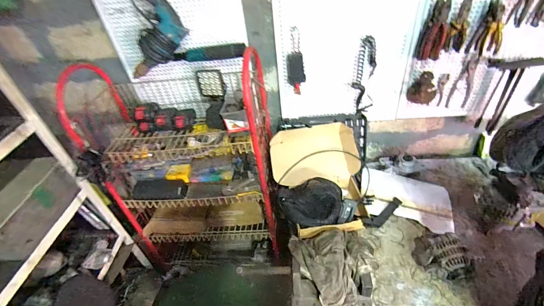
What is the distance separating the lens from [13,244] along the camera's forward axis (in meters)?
0.887

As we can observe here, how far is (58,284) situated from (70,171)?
41.3cm

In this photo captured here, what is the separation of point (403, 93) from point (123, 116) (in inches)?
49.36

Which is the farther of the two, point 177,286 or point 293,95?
point 177,286

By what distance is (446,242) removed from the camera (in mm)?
919

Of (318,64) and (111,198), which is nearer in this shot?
(318,64)

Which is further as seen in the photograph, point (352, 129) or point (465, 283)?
point (352, 129)

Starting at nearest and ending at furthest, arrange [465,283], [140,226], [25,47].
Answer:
[465,283]
[25,47]
[140,226]

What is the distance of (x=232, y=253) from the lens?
146.3cm

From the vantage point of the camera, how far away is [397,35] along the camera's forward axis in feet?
3.362

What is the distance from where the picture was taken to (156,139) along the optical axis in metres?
1.217

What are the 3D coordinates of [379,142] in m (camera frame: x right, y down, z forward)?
(0.538, -0.054, 1.387)

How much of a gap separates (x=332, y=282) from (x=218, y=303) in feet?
2.671

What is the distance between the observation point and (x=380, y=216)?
112.5 centimetres

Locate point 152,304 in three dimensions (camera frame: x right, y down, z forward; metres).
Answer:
(-0.578, 0.732, 1.400)

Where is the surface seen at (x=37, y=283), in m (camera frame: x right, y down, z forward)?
(-0.859, 0.478, 1.070)

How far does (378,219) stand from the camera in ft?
3.671

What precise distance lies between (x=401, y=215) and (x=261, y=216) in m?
0.650

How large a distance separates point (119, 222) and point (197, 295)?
1.774 feet

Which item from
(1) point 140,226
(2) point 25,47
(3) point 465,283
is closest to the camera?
(3) point 465,283

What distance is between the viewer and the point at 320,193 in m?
1.061

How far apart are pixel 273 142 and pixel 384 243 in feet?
1.982

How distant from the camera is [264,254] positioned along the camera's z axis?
1.472m
